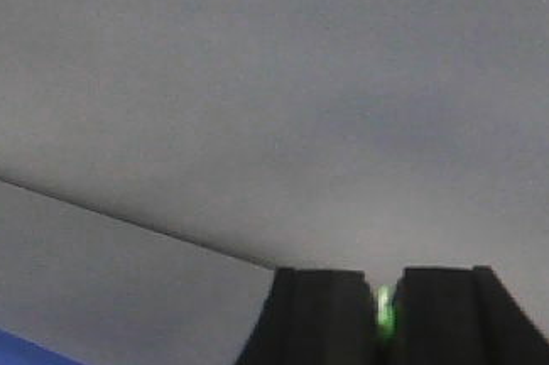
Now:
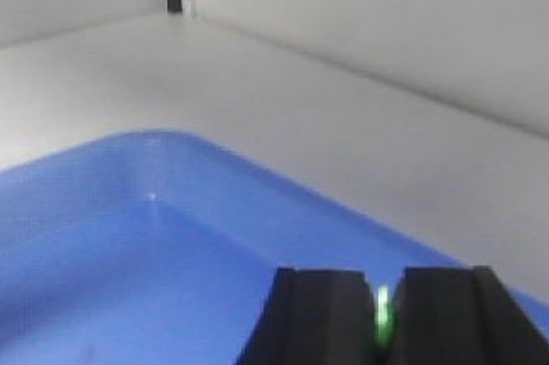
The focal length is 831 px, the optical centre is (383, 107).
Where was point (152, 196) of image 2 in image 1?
out of view
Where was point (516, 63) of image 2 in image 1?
[232, 197]
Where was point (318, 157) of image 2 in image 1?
[35, 300]
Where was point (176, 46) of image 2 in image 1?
out of view
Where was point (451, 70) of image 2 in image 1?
[173, 202]
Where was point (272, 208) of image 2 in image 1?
out of view
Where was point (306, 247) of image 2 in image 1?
out of view
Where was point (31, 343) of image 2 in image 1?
out of view
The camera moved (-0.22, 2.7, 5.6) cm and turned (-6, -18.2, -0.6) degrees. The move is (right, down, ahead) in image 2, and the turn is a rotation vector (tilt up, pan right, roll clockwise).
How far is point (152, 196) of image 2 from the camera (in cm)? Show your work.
Same point in image 1: out of view, so can't triangulate
Depth ≈ 41.7 cm
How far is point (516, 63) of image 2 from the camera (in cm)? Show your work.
Same point in image 1: (232, 197)
Lens distortion: small
Without the rotation = (232, 197) rotated by (6, 18.2, 0.6) degrees = (498, 108)
Shift in y = 108 − 63 = 45 px
Pixels from centre = 108 − 107 = 1 px
Depth = (focal length × move down − pixels from centre × move ahead) / shift = (831 × 2.7 − 1 × 5.6) / 45 = (2243.7 − 5.6) / 45 = 2238.1 / 45 = 49.7 cm
